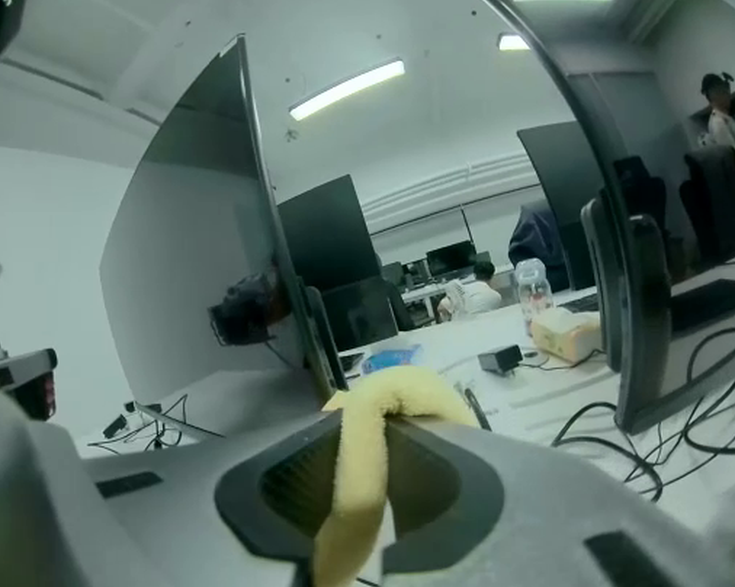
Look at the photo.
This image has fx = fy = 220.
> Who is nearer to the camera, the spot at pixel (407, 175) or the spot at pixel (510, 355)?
The spot at pixel (510, 355)
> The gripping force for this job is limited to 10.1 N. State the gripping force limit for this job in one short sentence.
The gripping force is limited to 10.1 N.
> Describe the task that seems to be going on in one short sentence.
A gripper seems to be handling a soft, fuzzy, bent object at a desk with monitors.
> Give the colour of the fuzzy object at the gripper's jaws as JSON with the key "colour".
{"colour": "yellow"}
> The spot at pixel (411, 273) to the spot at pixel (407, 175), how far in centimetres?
~148 cm
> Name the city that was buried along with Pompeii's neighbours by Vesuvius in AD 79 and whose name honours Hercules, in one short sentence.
The city was Herculaneum.
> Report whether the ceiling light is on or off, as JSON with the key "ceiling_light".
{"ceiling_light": "on"}
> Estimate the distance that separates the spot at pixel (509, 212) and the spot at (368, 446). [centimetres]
~378 cm
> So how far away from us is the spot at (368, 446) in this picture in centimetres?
~8 cm
